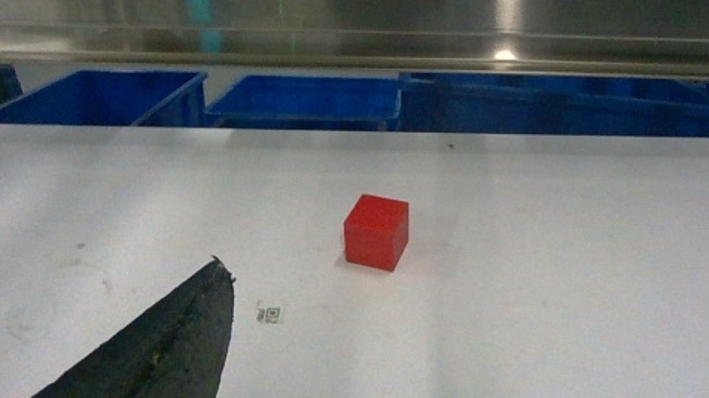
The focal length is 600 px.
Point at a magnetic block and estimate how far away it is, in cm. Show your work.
Pixel: (377, 221)
Opposite edges: (369, 265), (382, 198)
Apparent span = sqrt((382 - 369)^2 + (265 - 198)^2) = 68 px
Real span ≈ 4.6 cm
Depth = focal length * real span / apparent span = 600 * 4.6 / 68 = 40.6 cm
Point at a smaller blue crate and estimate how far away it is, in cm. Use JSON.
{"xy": [264, 94], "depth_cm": 145.6}
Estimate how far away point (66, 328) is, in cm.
35.5
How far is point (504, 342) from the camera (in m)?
0.356
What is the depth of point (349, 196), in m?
0.476
